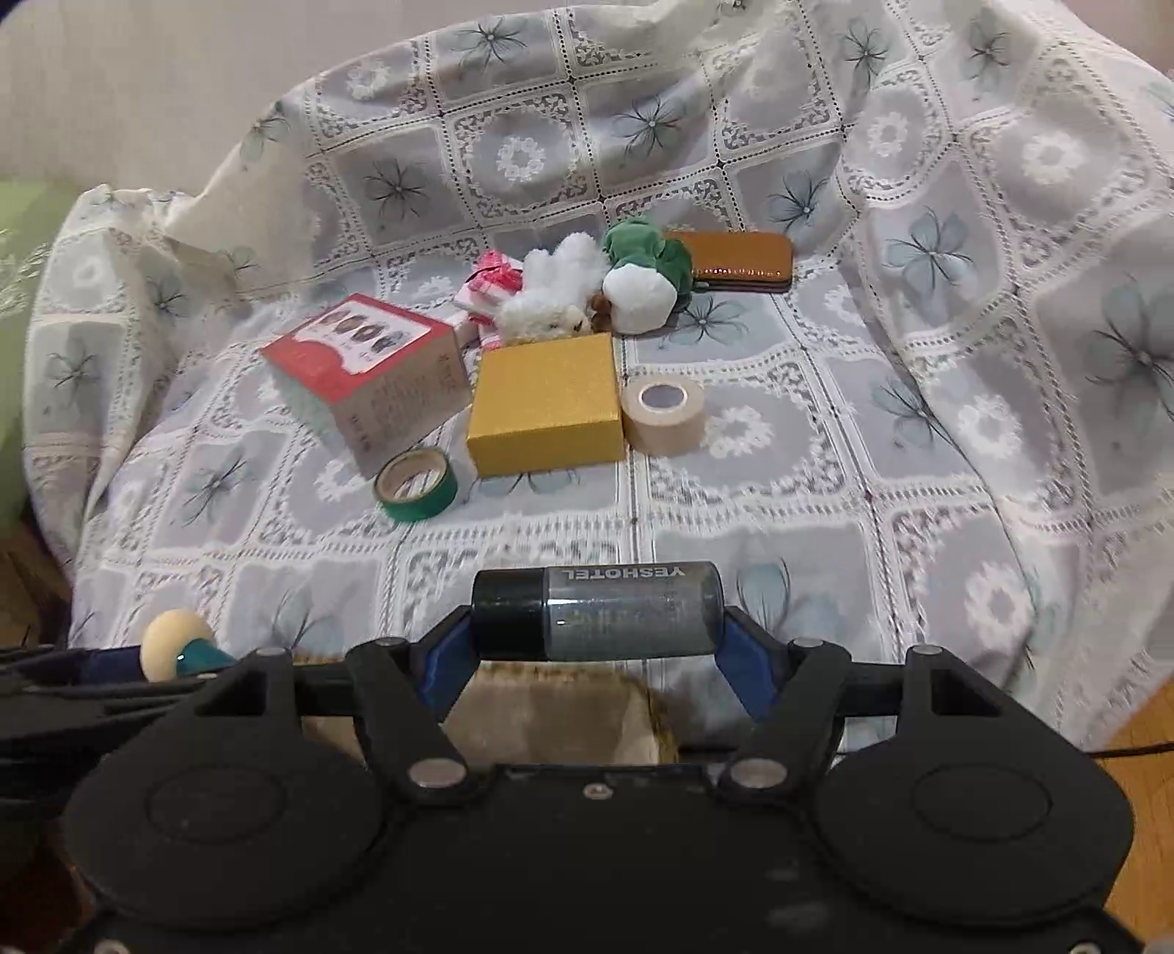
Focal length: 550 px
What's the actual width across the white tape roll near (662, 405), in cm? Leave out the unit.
4.5
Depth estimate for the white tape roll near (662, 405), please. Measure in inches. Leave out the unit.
12.1
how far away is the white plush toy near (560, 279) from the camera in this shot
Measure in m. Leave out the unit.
0.360
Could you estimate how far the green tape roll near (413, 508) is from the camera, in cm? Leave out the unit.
29.2
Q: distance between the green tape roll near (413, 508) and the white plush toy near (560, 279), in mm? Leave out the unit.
184
